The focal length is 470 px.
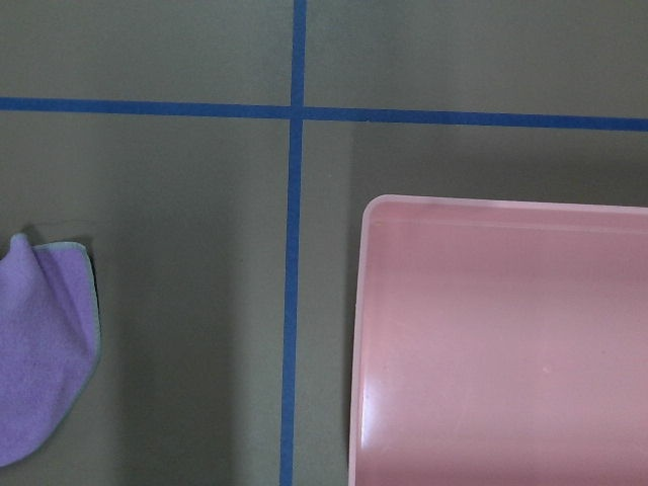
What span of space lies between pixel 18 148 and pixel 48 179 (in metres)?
0.033

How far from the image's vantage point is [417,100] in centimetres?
36.8

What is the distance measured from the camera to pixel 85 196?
14.37 inches

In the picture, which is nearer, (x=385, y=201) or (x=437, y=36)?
(x=385, y=201)

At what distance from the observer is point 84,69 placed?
363 mm

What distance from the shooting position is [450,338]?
0.370 metres

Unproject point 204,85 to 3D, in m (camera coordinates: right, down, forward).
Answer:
(-0.094, -0.122, 0.365)

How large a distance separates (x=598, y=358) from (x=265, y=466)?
278mm

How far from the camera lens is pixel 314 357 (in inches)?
14.60

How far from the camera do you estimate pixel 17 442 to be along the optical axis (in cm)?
35.6

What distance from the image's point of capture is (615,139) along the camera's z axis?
37.1 cm

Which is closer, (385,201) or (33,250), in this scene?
(385,201)

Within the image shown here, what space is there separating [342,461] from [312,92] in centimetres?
29.3

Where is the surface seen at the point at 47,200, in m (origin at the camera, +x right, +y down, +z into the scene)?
(-0.217, -0.032, 0.365)

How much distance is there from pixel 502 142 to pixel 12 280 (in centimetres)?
38.1

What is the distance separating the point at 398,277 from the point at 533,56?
0.205 meters

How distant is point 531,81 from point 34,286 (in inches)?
15.89

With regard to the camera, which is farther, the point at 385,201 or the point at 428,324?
the point at 428,324

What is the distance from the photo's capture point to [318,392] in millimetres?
371

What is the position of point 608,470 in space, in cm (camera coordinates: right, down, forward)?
(22.7, 18.4, 37.3)

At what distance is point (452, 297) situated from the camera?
37.0cm
